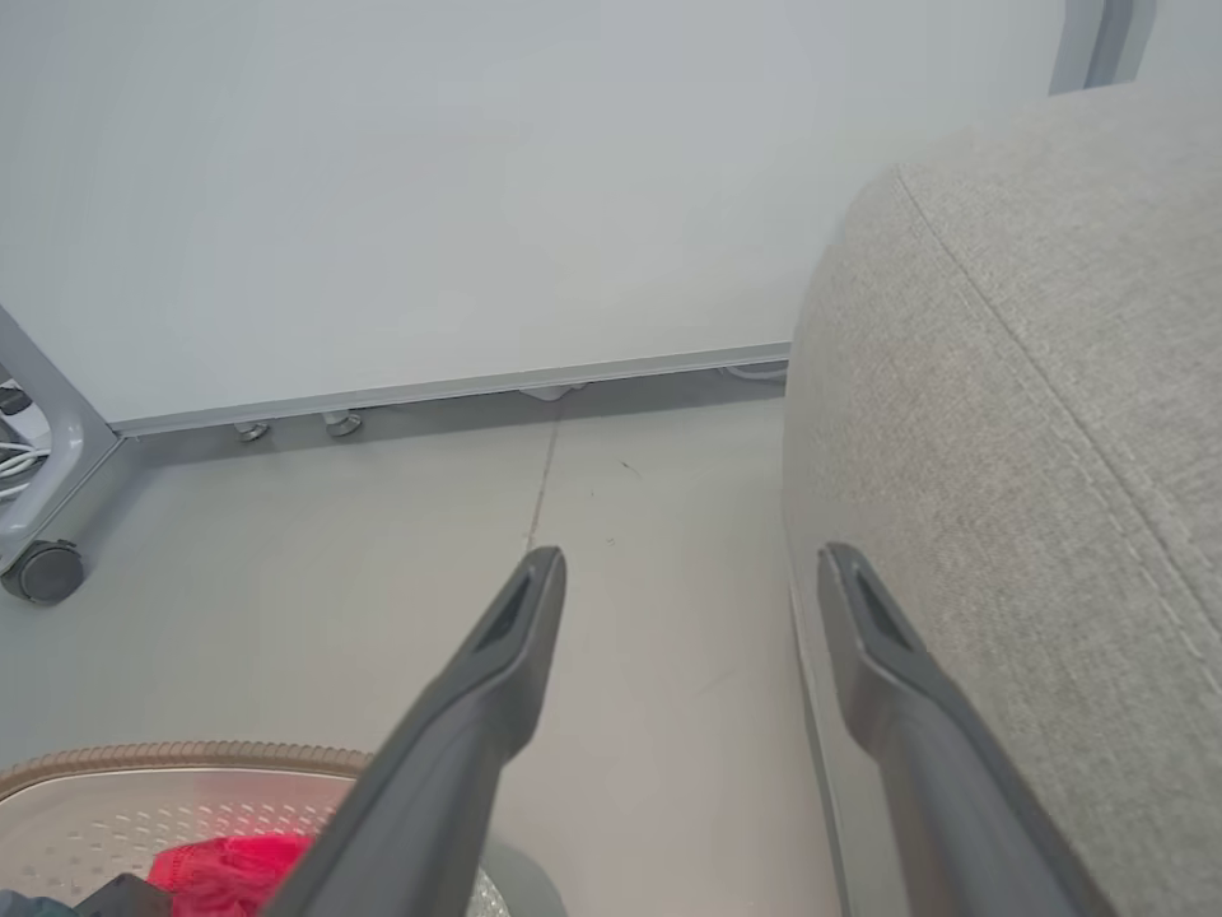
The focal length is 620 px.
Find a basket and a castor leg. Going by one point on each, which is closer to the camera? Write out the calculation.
Basket: pixel (121, 778), depth ≈ 31.0 cm
Castor leg: pixel (40, 568), depth ≈ 57.4 cm
Comparison: 31.0 < 57.4
Closer: basket
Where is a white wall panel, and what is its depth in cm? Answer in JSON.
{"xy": [441, 190], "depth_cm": 51.1}
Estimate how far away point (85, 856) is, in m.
0.329
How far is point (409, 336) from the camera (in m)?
0.608
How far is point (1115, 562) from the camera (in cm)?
11.6
